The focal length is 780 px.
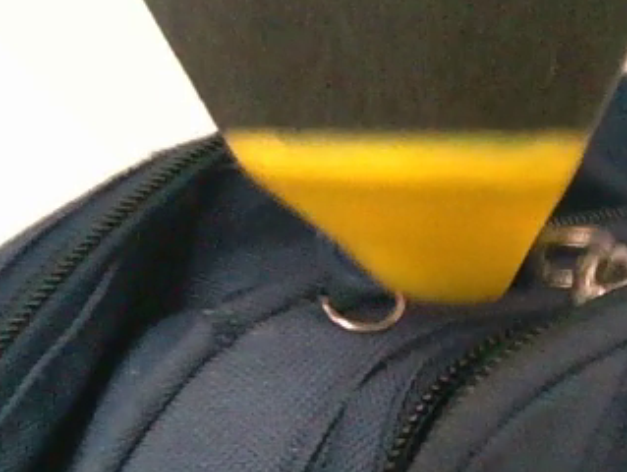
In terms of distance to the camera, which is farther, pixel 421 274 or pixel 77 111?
pixel 77 111

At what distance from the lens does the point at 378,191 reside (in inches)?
3.01

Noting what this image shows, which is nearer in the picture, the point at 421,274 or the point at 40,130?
the point at 421,274

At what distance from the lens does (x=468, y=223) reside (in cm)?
7.9

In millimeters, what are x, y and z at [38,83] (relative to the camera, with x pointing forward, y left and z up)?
(202, 66, 37)

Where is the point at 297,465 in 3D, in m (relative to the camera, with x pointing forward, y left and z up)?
(0.109, 0.002, -0.033)

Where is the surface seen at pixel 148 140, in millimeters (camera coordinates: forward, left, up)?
(206, 41, 24)

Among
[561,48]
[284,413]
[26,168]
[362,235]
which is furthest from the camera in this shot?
[26,168]

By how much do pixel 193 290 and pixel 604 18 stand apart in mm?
92

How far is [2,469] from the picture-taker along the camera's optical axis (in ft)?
0.387

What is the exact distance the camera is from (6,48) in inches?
7.97

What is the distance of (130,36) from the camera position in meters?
0.212

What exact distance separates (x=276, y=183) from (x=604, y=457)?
6.9 centimetres

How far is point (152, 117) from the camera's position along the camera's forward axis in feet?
0.682

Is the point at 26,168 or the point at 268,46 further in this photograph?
the point at 26,168

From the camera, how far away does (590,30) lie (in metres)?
0.061

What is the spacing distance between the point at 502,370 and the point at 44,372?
69 millimetres

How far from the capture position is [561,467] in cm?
10.7

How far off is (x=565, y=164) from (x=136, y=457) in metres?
0.081

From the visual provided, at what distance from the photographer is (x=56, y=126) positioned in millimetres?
200

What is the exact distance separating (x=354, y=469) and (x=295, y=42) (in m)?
0.063

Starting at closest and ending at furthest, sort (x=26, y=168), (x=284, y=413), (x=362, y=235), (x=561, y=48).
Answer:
(x=561, y=48) < (x=362, y=235) < (x=284, y=413) < (x=26, y=168)
